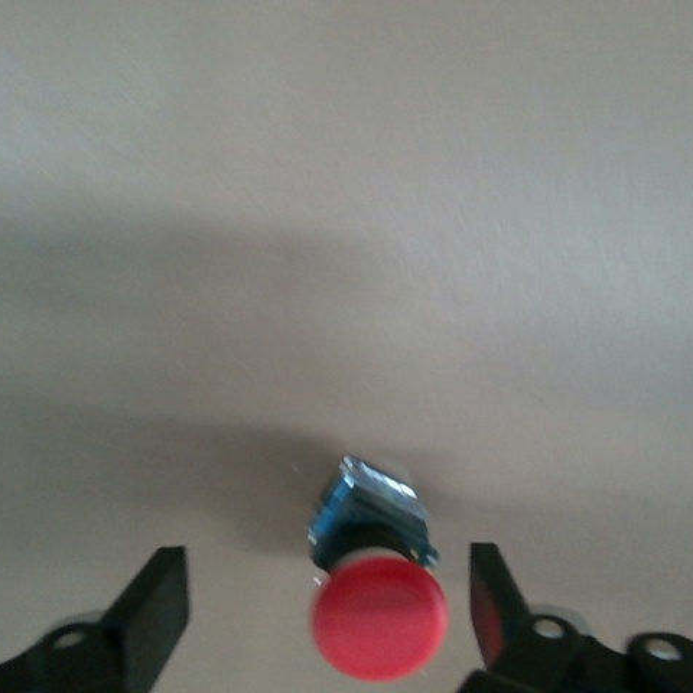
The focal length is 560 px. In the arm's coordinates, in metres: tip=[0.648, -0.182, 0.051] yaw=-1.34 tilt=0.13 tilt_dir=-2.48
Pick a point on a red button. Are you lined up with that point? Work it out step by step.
Red button: at (381, 607)
Going straight down, the gripper lands at: (330, 564)
Gap right in the picture ≈ 0.014 m
Gap up in the picture ≈ -0.003 m
Picture right, in the arm's axes = (cos(yaw), sin(yaw)) = (cos(-1.34), sin(-1.34)) = (0.229, -0.973)
Picture up, in the arm's axes = (-sin(yaw), cos(yaw)) = (0.973, 0.229)
Move = gap right × picture right + gap up × picture up = 0.014 × (0.229, -0.973) + (-0.003) × (0.973, 0.229) = (0.000, -0.014) m
Goal = tip + move = (0.648, -0.182) + (0.000, -0.014) = (0.648, -0.196) m
Length of the move = √(0.000² + (-0.014)²) = 0.014 m
Lined up (within 0.02 m)? 0.014 < 0.02, so yes
